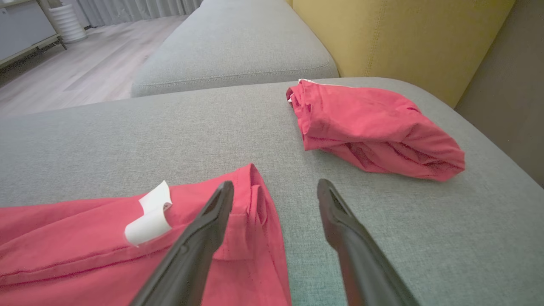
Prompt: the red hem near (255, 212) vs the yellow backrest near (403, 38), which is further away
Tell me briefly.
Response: The yellow backrest is more distant.

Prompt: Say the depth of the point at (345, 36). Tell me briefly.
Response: It's 51.5 cm away.

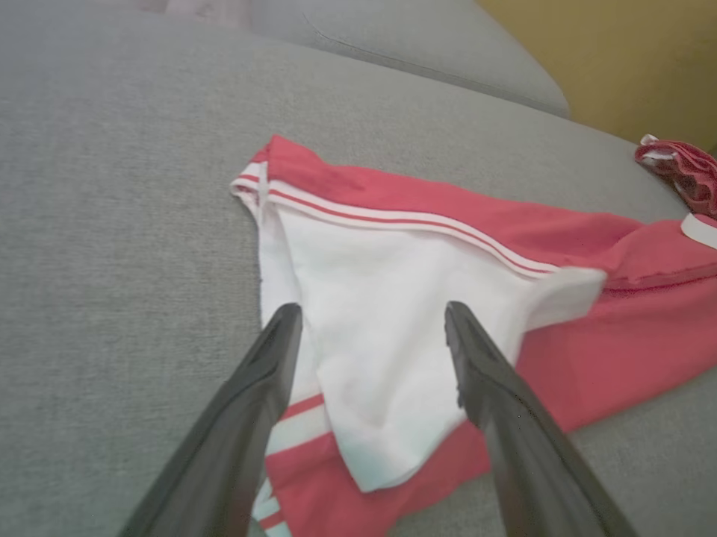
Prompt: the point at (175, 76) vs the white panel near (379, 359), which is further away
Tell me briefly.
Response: The point at (175, 76) is more distant.

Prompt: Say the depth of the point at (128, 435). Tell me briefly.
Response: It's 11.9 cm away.

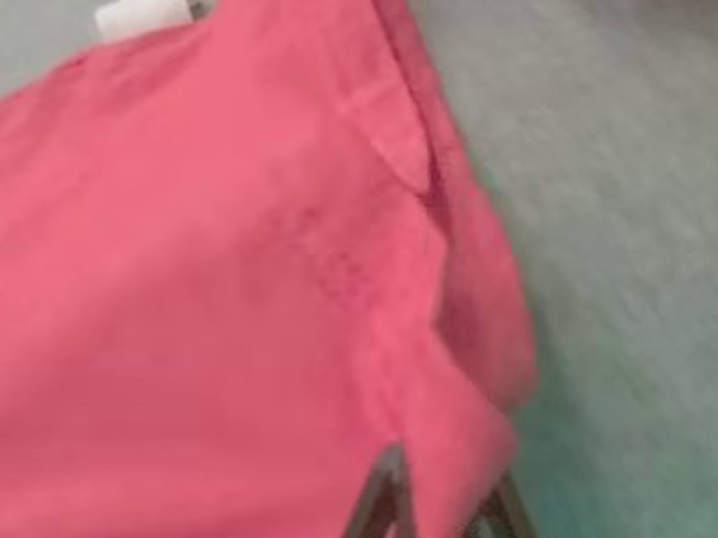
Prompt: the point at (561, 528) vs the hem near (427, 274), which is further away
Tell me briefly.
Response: The hem near (427, 274) is more distant.

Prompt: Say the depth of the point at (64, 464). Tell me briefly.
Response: It's 16.2 cm away.

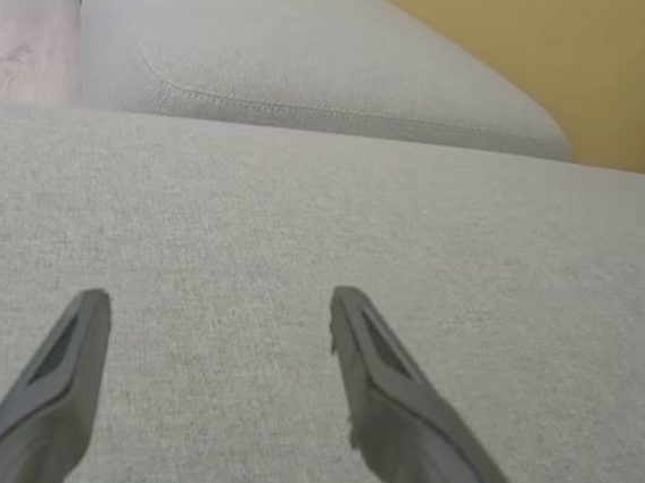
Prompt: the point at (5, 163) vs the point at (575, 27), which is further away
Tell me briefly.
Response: The point at (575, 27) is more distant.

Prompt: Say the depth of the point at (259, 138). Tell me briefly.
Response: It's 35.7 cm away.

